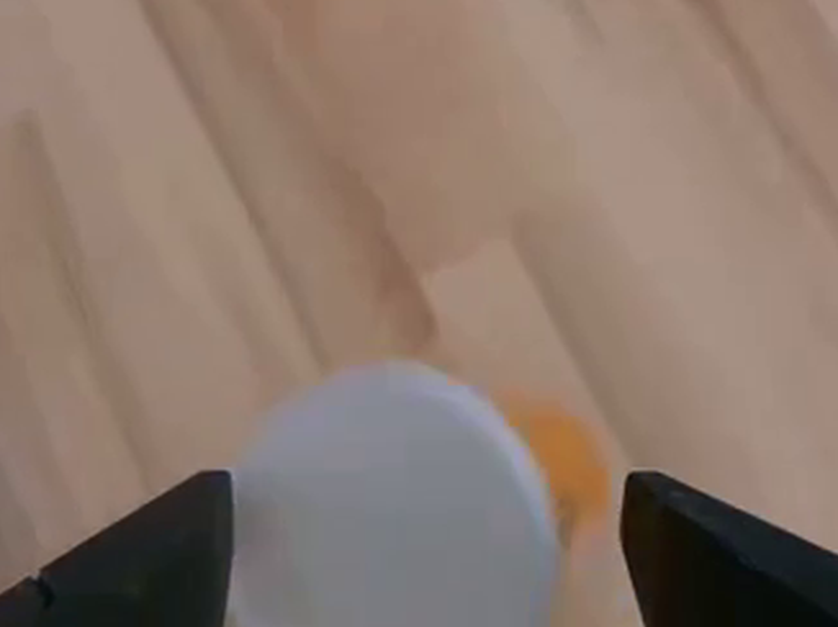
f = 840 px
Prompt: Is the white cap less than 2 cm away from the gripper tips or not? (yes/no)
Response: Yes.

